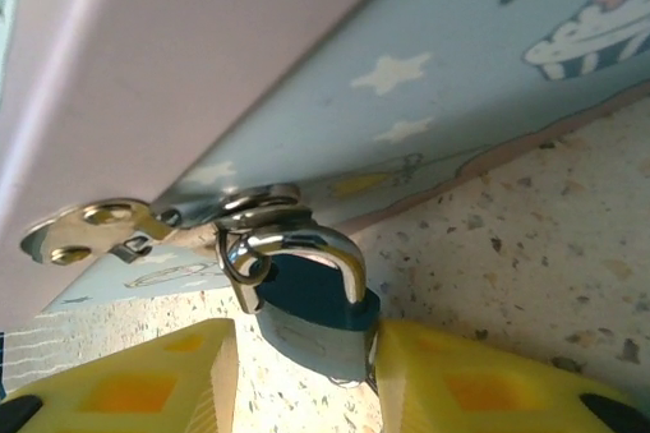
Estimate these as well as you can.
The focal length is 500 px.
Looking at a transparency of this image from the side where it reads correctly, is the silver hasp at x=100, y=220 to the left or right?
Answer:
left
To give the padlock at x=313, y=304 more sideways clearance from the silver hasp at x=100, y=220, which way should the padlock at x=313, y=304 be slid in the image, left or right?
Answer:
right
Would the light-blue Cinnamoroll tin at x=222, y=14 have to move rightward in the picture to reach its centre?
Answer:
yes
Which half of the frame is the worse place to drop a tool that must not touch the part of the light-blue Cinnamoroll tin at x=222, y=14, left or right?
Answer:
left
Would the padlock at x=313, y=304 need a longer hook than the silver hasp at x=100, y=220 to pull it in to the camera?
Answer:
yes
